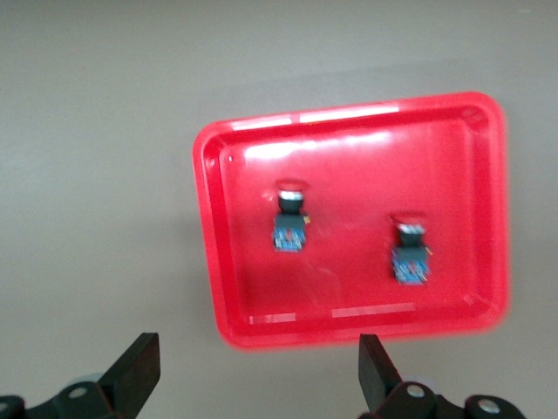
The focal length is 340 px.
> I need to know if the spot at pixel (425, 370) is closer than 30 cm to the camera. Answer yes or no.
no
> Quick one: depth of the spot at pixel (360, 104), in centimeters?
That's 34.6 cm.
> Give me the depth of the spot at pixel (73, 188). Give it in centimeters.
About 39.9 cm from the camera.
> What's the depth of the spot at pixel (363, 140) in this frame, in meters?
The camera is 0.379 m from the spot at pixel (363, 140).
